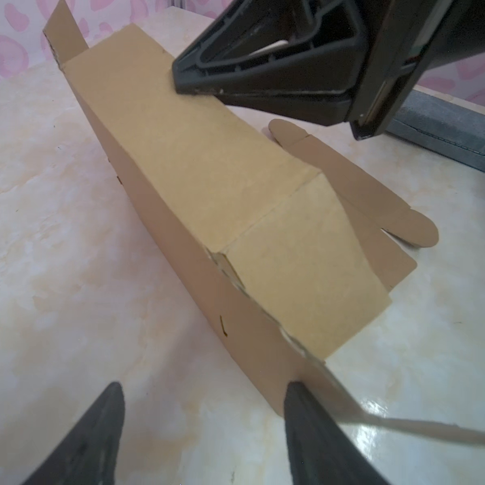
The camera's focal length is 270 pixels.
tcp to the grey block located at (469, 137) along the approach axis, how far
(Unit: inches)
10.8
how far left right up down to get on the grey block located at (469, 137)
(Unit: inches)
right by 12.5, then up by 1.8
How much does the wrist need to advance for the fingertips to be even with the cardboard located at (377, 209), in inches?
8.4
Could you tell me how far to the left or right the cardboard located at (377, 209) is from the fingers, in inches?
right by 7.5
